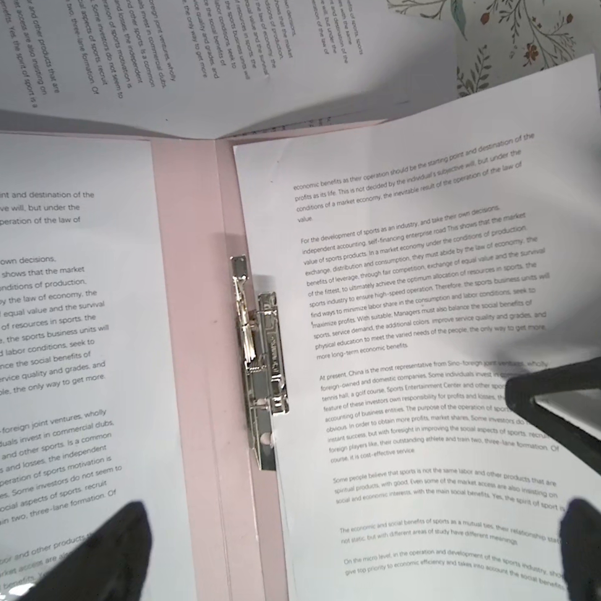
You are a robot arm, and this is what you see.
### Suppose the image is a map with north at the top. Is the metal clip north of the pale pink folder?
Yes.

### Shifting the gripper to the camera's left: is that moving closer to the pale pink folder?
Yes.

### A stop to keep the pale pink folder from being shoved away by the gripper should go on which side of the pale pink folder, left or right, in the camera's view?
Left.

